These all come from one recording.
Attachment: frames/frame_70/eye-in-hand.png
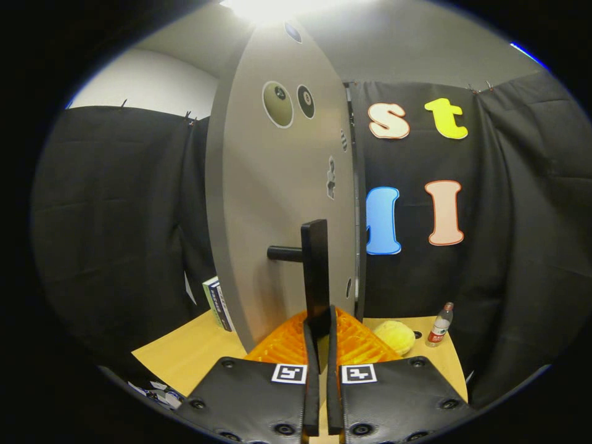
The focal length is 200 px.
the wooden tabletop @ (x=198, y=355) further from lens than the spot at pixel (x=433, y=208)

no

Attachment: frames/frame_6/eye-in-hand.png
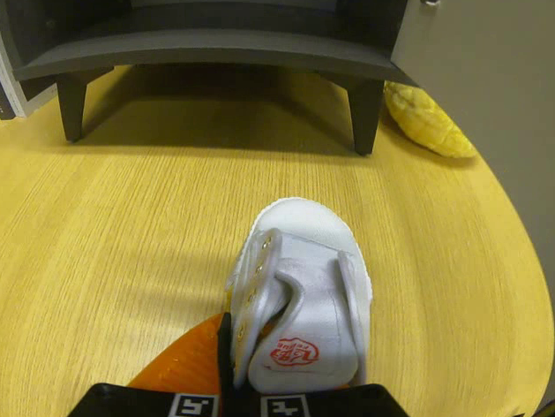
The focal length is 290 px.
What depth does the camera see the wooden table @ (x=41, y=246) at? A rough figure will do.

18 centimeters

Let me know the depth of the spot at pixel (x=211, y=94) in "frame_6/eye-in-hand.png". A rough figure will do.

33 centimeters

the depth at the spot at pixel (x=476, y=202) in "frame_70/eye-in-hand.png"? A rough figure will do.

64 centimeters

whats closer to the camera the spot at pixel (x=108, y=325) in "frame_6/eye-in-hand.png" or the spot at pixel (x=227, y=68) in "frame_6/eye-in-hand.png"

the spot at pixel (x=108, y=325) in "frame_6/eye-in-hand.png"

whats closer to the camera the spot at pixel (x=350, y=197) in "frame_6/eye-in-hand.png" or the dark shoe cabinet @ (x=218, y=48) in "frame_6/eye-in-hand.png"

the dark shoe cabinet @ (x=218, y=48) in "frame_6/eye-in-hand.png"

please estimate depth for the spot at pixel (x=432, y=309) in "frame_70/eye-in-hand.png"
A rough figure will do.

73 centimeters

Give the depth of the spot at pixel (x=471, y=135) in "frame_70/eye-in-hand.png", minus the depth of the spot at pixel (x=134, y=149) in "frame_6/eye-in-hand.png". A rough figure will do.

36 centimeters

